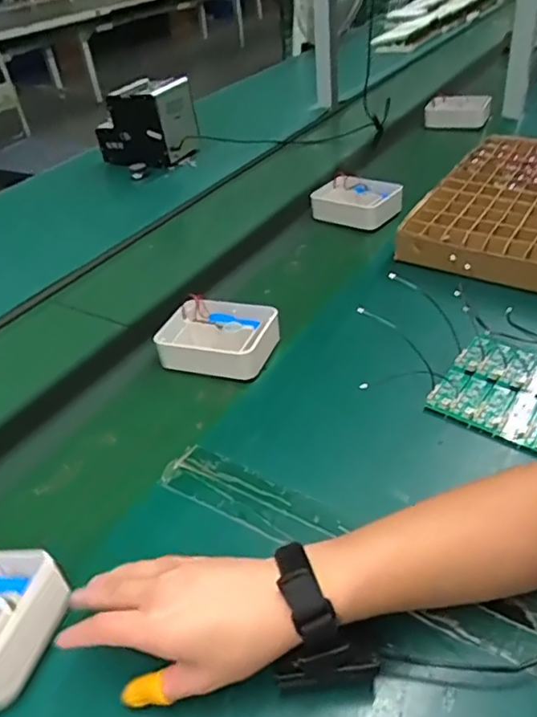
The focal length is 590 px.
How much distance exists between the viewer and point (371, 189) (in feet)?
3.09

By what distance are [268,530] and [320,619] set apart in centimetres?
14.8

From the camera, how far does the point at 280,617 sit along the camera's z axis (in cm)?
36.4

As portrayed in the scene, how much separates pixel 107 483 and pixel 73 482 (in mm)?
33

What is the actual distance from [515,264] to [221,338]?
1.215ft

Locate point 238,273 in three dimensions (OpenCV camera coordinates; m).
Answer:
(-0.044, -0.127, 0.885)

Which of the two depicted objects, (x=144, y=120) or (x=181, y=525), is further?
(x=144, y=120)

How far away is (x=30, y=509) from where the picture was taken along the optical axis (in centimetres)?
57.6

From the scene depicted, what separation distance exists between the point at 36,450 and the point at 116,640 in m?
0.29

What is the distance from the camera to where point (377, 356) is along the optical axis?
0.60m

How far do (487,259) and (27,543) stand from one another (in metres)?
0.61

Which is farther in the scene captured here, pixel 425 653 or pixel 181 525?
pixel 181 525

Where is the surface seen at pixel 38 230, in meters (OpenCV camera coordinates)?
(-0.416, -0.231, 1.078)

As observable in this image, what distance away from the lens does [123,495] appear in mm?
598

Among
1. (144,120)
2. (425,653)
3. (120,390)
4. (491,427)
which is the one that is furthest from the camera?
(144,120)

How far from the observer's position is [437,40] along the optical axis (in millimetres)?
2007

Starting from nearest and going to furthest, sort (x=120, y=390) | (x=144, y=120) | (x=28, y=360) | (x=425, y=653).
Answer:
(x=425, y=653)
(x=120, y=390)
(x=28, y=360)
(x=144, y=120)

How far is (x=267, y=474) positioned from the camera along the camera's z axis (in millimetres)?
558

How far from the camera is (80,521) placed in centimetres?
58.2

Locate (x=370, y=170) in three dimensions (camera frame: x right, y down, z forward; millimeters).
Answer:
(251, -462, 1460)

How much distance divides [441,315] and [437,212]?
0.26 metres

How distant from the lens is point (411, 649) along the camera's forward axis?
16.62 inches

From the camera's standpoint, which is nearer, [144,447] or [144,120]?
[144,447]
